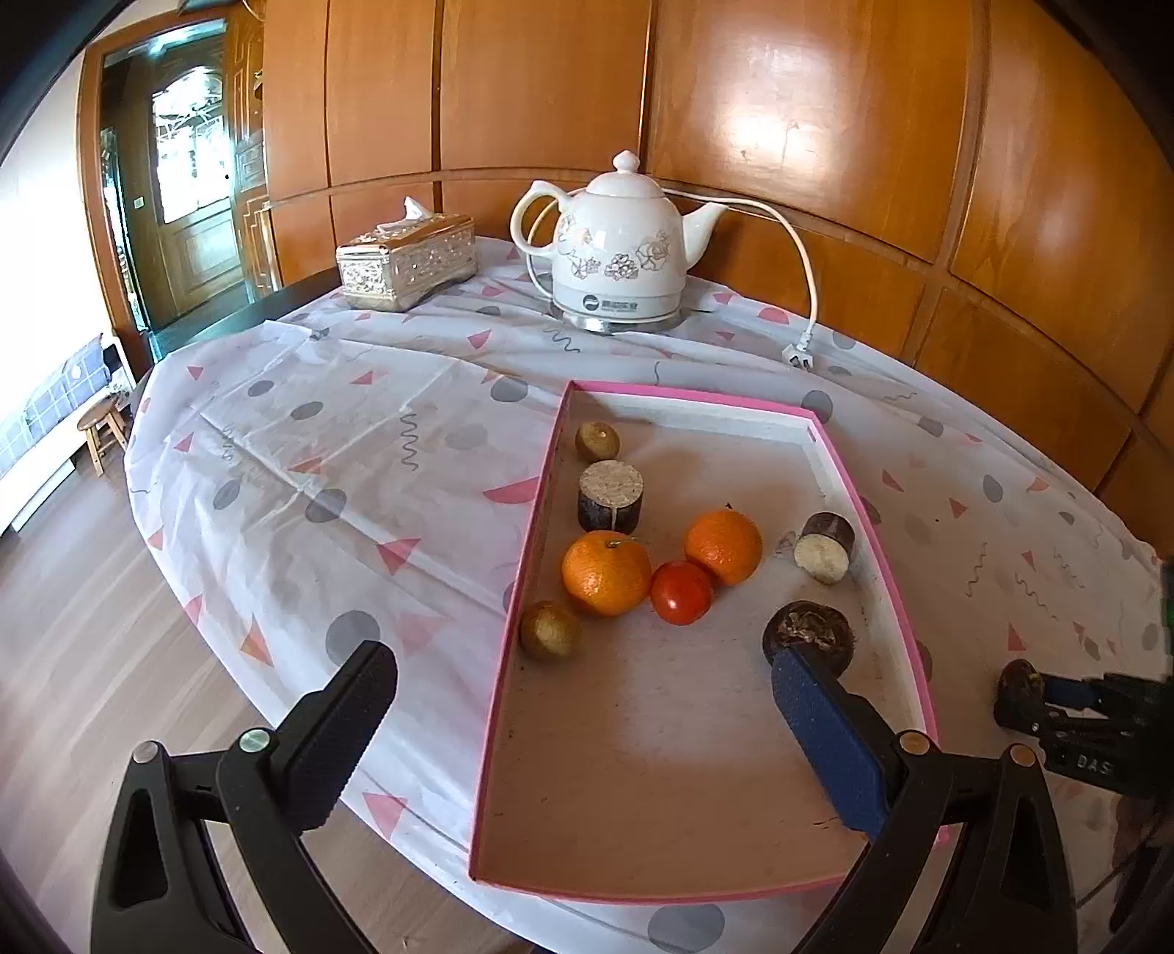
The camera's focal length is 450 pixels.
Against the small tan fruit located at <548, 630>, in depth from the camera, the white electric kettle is farther.
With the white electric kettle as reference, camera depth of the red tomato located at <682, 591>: closer.
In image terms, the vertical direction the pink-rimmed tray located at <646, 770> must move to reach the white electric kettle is up.
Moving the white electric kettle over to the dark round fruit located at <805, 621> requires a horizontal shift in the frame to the right.
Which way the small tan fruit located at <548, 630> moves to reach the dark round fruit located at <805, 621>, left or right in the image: right.
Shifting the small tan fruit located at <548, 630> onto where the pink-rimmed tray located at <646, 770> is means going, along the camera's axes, 3.9 centimeters right, 5.6 centimeters down and 1.9 centimeters back.
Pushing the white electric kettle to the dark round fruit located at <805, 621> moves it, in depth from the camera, closer
